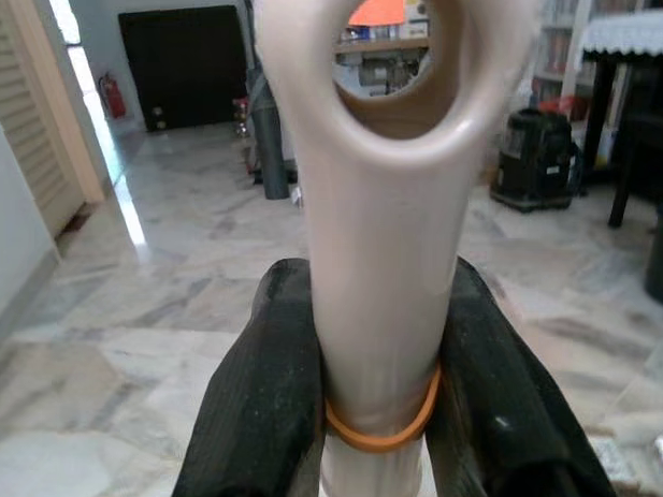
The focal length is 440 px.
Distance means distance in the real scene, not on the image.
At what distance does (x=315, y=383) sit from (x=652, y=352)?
141.4 centimetres

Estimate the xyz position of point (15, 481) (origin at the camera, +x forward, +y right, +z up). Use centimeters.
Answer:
(94.9, -67.4, -49.8)

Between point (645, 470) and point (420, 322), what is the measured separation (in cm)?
111.0

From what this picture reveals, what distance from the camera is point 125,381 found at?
1.178m

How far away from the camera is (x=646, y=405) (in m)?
1.009

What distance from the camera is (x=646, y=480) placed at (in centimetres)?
85.9

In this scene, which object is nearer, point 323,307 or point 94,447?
point 323,307

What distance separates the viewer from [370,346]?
0.063 meters

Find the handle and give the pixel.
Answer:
(380,208)

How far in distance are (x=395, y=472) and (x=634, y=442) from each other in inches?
43.98

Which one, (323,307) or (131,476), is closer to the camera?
(323,307)

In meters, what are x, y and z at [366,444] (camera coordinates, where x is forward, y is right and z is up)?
(0.071, 0.006, -0.032)

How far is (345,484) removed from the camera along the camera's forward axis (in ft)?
0.289

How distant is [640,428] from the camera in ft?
3.134

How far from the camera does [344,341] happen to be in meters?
0.064

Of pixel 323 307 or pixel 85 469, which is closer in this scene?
pixel 323 307

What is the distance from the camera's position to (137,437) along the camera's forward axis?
3.349ft

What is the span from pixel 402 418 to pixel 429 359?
0.038ft
